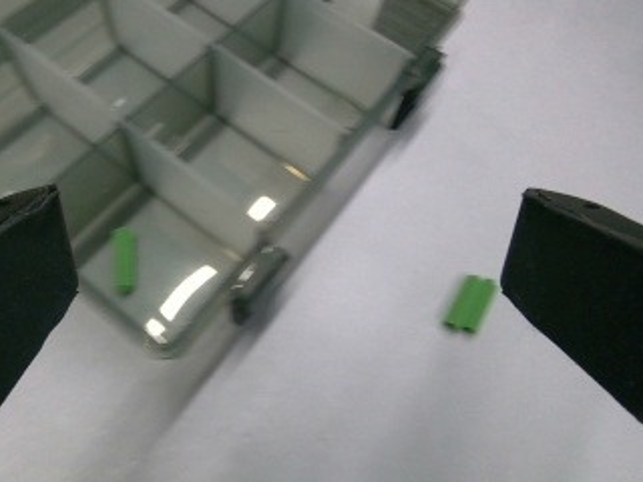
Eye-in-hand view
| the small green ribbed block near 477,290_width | 1.3 centimetres |
